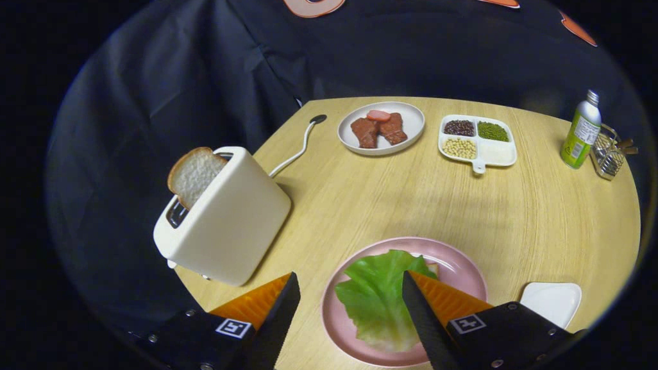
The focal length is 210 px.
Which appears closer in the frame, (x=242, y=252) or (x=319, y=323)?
(x=319, y=323)

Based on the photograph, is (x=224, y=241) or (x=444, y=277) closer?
(x=444, y=277)

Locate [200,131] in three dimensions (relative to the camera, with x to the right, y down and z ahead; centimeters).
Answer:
(-58.0, -27.2, 78.6)

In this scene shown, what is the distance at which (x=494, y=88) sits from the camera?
40.7cm

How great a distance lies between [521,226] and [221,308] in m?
0.367

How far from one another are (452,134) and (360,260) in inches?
13.35

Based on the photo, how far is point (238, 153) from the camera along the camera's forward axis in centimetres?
30.1

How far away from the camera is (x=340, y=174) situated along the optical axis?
43.4 cm

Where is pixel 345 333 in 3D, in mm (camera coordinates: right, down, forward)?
(14, 214, 201)

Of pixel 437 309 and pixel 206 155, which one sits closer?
pixel 437 309

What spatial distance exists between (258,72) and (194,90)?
32.6 centimetres

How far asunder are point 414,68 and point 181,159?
0.690 meters

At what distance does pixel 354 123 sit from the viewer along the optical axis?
0.518 metres

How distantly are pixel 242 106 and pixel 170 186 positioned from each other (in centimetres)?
84.0

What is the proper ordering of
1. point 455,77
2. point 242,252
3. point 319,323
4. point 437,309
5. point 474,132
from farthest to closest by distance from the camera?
1. point 455,77
2. point 474,132
3. point 242,252
4. point 319,323
5. point 437,309

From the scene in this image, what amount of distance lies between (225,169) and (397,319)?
0.316 meters

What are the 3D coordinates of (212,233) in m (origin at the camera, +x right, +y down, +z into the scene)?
(-0.164, 0.075, 0.255)

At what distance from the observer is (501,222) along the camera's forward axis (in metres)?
0.232

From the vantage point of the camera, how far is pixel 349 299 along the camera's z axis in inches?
8.70

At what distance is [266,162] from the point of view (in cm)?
57.8

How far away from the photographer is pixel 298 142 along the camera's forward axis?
0.592 m

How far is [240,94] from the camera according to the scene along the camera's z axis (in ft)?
2.872

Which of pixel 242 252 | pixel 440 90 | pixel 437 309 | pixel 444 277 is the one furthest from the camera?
pixel 440 90
